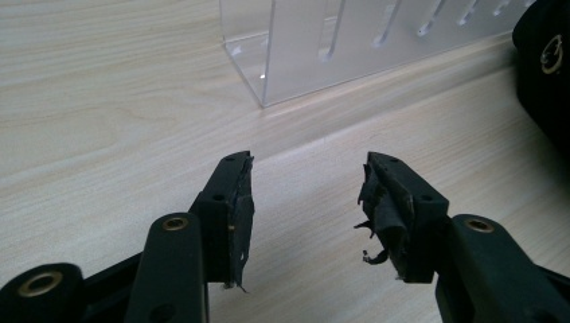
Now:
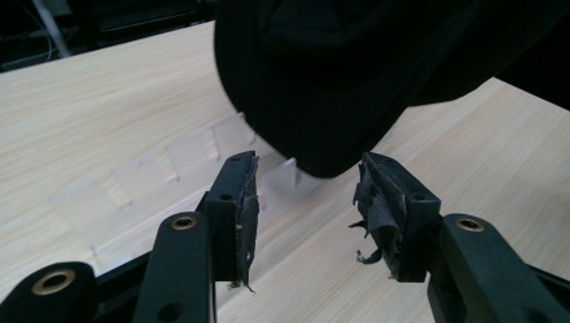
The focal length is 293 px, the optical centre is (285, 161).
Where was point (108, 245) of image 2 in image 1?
[236, 43]
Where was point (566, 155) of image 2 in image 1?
out of view
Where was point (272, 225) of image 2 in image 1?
[411, 68]
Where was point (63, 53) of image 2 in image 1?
out of view
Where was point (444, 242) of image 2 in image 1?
on the gripper
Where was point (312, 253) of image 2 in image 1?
[457, 103]
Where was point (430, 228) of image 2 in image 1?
on the gripper
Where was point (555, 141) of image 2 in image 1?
out of view
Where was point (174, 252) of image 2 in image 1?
on the gripper
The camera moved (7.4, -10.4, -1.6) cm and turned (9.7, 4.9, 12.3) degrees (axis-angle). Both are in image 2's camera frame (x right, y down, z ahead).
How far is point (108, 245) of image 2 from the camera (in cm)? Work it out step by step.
Same point in image 1: (236, 43)
Lens distortion: small
With the camera's turn undone = (236, 43) rotated by (-9.7, -4.9, -12.3) degrees = (195, 110)
Shift in y = 110 − 245 = -135 px
Pixels from centre = 110 − 161 = -51 px
Depth = (focal length × move down − pixels from centre × move ahead) / shift = (293 × (-10.4) − (-51) × (-1.6)) / (-135) = (-3047.2 − 81.6) / (-135) = -3128.8 / (-135) = 23.2 cm
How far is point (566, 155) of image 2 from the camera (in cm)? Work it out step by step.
Same point in image 1: out of view, so can't triangulate
Estimated depth ≈ 33.7 cm
